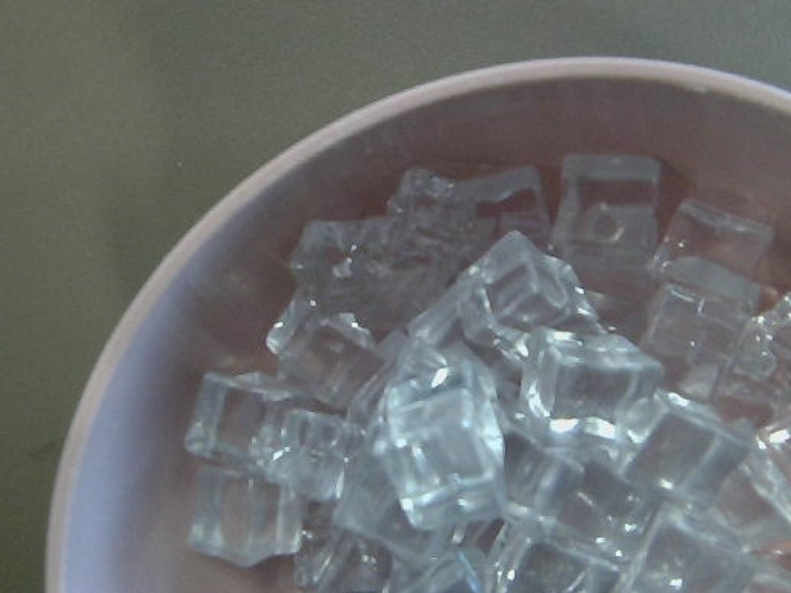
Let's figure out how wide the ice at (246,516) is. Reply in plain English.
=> The ice at (246,516) is roughly 2.8 cm across.
